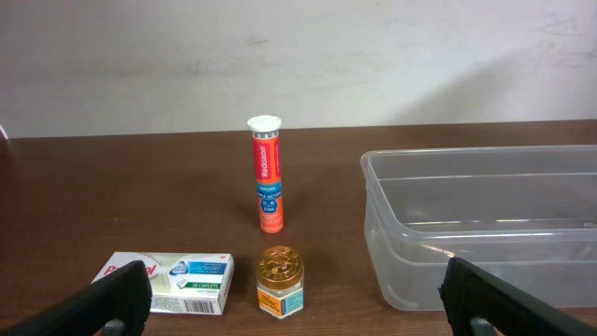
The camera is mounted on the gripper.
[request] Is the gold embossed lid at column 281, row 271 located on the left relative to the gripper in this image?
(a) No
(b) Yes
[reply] b
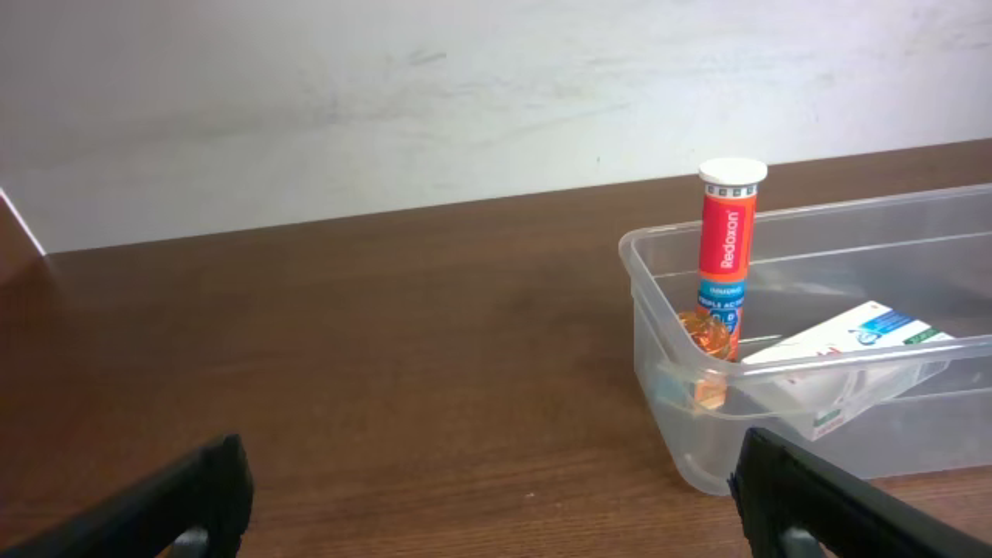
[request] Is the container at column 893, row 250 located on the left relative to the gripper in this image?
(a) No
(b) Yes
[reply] a
